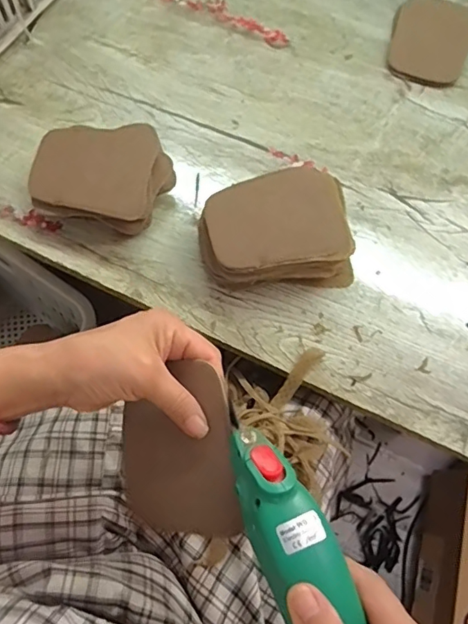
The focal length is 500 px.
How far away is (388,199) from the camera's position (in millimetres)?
534

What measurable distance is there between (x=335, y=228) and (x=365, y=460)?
24.97 inches

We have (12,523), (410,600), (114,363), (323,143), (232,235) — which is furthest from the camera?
(410,600)

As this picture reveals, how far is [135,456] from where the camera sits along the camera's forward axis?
13.23 inches

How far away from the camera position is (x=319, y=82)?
0.592 m

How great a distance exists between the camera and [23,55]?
0.589 metres

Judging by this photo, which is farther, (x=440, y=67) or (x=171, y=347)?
(x=440, y=67)

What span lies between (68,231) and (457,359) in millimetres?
393

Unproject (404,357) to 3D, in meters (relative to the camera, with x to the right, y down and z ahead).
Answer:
(0.156, 0.043, 0.464)

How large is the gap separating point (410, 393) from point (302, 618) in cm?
26.0

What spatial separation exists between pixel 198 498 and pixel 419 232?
0.357 m

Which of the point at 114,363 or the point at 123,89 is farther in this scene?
the point at 123,89

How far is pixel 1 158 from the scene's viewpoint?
52.3 centimetres

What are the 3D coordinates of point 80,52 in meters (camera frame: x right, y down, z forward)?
(-0.180, -0.300, 0.589)

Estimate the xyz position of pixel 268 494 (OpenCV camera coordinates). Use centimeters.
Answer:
(1.9, 10.0, 26.5)

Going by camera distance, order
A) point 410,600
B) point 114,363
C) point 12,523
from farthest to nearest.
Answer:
point 410,600, point 12,523, point 114,363

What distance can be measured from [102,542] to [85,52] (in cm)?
53.5

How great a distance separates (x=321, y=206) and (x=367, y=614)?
321mm

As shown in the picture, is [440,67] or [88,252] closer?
[88,252]

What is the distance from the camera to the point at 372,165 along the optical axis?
0.552 meters

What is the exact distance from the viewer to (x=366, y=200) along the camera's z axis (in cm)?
53.1

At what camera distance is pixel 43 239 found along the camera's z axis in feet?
1.601

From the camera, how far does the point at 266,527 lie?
0.263 metres
